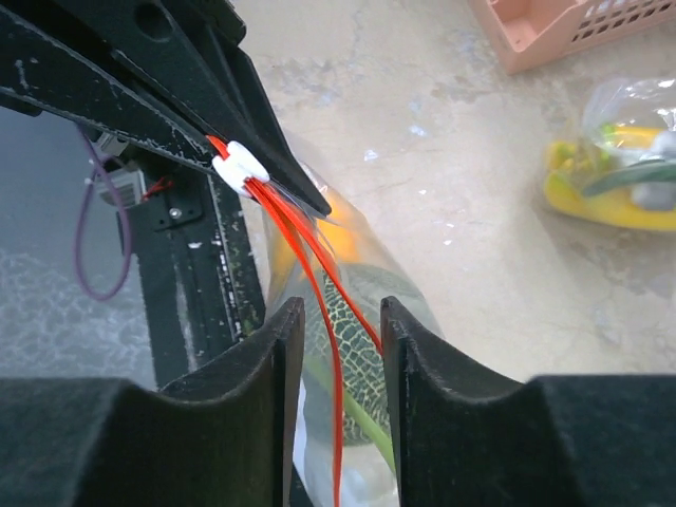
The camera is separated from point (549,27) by 48 cm.
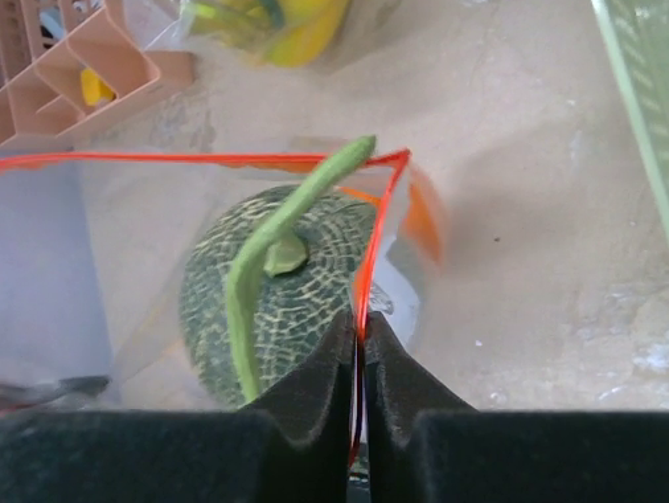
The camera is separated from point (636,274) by 33 cm.
